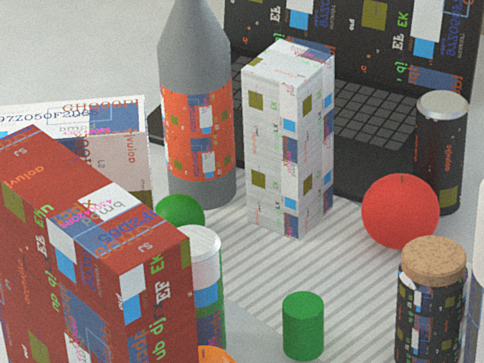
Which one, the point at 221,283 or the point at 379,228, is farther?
the point at 379,228

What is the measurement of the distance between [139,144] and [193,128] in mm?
167

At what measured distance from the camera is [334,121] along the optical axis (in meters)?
1.49

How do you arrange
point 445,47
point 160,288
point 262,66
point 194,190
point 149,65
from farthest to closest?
point 149,65 → point 445,47 → point 194,190 → point 262,66 → point 160,288

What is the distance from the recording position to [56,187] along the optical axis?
94.9 centimetres

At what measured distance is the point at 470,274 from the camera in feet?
3.93

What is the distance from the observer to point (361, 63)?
1.56m

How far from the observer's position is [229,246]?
1.33m

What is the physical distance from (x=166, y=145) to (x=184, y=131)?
1.70 inches

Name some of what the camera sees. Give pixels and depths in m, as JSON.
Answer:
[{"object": "cylinder", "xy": [302, 326], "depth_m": 1.158}, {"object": "box", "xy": [289, 138], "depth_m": 1.258}]

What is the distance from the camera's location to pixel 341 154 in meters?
1.44

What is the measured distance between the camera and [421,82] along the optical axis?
1.53 metres

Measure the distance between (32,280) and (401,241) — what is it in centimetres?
43.4

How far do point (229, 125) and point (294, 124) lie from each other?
11.5 cm

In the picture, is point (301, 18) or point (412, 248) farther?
point (301, 18)

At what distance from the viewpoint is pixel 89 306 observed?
92.7 centimetres

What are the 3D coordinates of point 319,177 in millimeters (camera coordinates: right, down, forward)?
(81, -4, 1323)

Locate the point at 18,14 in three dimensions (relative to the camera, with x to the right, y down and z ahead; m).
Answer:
(-0.312, -0.233, 1.759)
